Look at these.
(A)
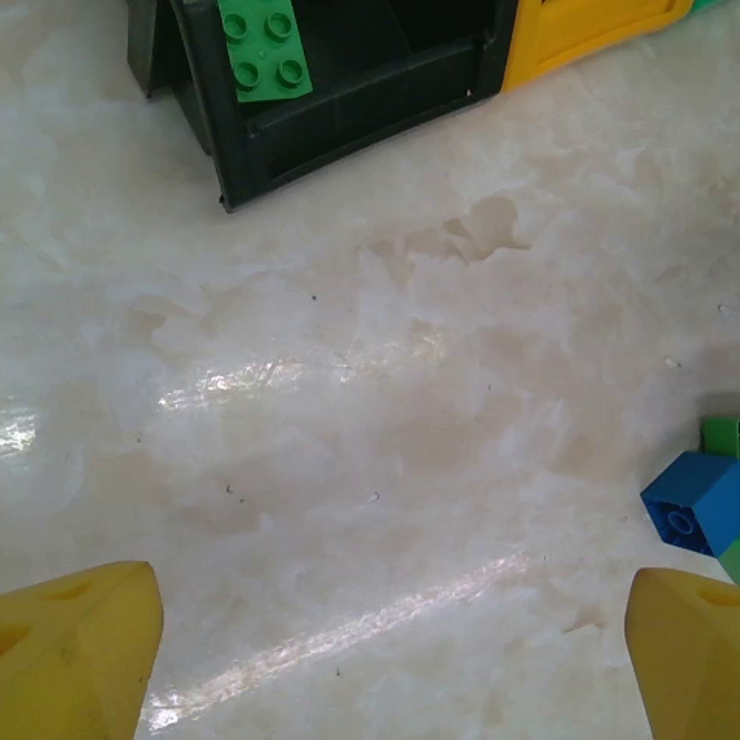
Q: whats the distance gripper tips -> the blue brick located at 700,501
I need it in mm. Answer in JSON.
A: {"result_mm": 238}
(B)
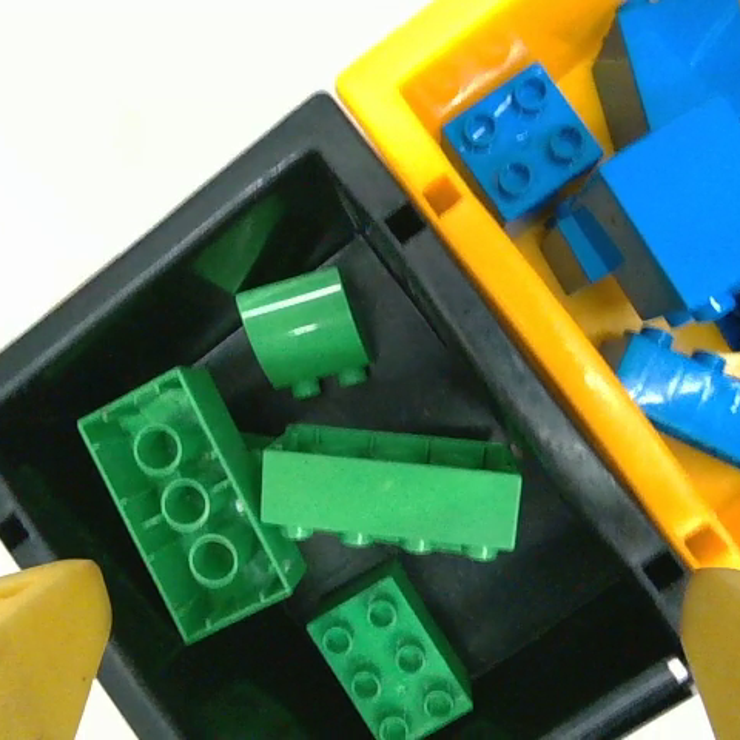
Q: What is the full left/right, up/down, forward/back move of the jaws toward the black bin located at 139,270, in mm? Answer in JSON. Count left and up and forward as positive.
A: {"left_mm": 56, "up_mm": 34, "forward_mm": 60}
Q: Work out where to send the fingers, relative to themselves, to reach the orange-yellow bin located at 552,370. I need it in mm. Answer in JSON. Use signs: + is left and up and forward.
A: {"left_mm": -32, "up_mm": 18, "forward_mm": 43}
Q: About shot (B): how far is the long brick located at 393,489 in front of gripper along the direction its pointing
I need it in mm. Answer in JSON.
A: {"result_mm": 54}
